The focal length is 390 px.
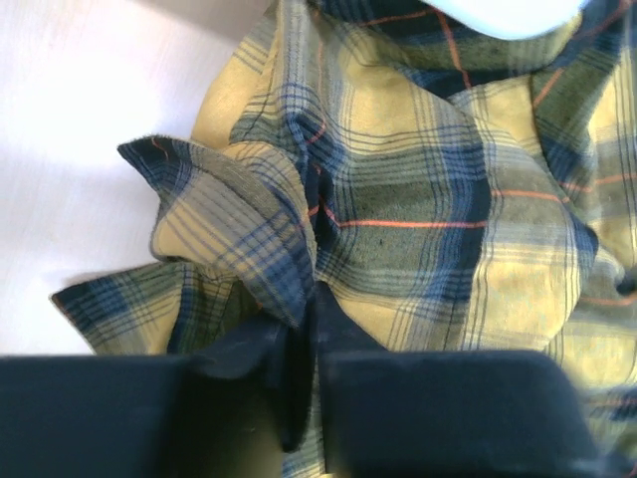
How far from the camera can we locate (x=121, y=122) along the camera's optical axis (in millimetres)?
177

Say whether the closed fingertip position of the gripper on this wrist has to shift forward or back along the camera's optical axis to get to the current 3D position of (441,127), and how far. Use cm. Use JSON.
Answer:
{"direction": "forward", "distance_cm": 2.9}

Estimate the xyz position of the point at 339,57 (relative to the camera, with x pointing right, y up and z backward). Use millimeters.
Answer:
(8, 82, -171)

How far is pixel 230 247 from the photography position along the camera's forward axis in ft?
0.350

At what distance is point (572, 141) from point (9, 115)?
28.2cm

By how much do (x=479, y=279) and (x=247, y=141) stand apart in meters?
0.116

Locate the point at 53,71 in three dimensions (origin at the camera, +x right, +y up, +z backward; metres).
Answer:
(-0.115, 0.075, -0.166)

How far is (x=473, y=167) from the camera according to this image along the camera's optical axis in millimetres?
176

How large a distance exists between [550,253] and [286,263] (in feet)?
0.456

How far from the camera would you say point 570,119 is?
216 millimetres

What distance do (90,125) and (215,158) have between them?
9.3cm

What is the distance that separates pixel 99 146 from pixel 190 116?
4.3cm

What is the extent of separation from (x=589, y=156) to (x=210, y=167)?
0.221 meters

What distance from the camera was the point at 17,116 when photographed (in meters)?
0.164

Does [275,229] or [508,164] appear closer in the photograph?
[275,229]

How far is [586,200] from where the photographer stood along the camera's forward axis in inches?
9.48

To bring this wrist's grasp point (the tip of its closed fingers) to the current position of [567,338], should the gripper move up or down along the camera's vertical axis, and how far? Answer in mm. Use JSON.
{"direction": "down", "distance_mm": 39}

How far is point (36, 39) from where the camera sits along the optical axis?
16.2 centimetres

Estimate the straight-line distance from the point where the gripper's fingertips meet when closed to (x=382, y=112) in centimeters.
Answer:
9.1

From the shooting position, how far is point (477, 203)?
17.5 centimetres

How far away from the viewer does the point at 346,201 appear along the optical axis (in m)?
0.172

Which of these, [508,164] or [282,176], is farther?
[508,164]

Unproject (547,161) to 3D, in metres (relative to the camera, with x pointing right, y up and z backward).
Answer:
(0.136, 0.050, -0.232)

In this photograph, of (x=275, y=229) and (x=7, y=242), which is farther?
(x=7, y=242)

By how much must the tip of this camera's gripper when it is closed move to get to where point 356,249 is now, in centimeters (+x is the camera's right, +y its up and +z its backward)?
(2.2, 1.4, -2.3)
